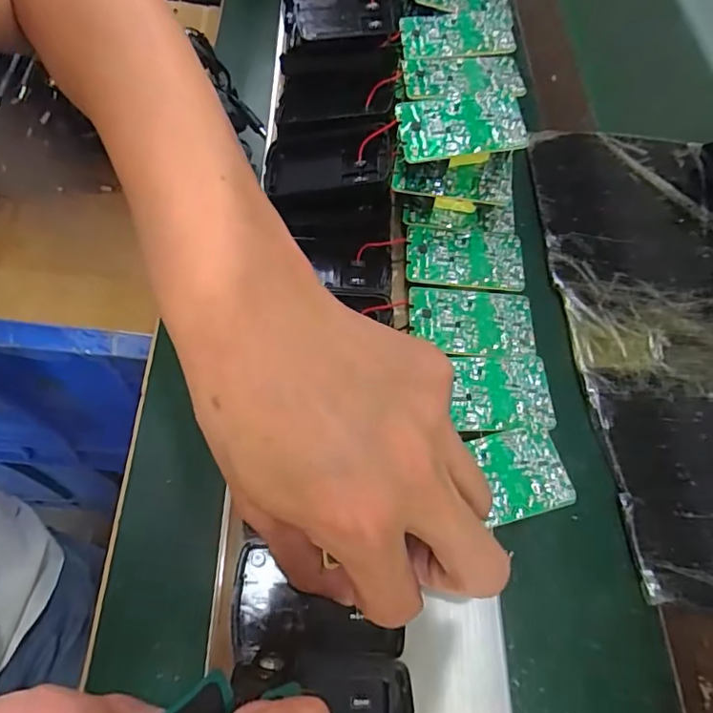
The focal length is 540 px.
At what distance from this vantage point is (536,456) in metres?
0.248

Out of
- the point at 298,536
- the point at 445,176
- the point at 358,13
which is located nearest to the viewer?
the point at 298,536

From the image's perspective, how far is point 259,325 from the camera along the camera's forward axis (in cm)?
18.0

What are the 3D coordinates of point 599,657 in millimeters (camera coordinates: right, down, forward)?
(123, 152, 292)

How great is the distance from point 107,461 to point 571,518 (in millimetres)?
533

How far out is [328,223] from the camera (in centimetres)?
29.3

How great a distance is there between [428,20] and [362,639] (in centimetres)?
32.4

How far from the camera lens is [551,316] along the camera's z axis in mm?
375

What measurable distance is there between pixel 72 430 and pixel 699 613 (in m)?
0.568

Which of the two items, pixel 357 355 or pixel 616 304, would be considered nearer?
pixel 357 355

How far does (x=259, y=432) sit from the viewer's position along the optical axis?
17.1 centimetres

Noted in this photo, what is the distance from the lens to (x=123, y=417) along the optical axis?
1.708 ft

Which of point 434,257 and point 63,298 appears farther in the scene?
point 63,298

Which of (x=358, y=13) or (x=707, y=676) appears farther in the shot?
(x=358, y=13)

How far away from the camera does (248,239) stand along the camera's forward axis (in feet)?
0.641

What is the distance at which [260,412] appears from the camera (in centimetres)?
17.2

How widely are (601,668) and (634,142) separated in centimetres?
37.7

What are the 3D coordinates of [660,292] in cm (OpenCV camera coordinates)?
(20.9, -4.5, 37.9)

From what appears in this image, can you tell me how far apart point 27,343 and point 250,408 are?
0.264 meters

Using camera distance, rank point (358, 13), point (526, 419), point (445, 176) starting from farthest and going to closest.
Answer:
point (358, 13) > point (445, 176) > point (526, 419)

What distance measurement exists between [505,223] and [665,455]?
0.167 metres

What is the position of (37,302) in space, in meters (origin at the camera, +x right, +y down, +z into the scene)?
(-0.220, -0.037, 0.356)

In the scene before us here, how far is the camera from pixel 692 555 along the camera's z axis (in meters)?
0.308
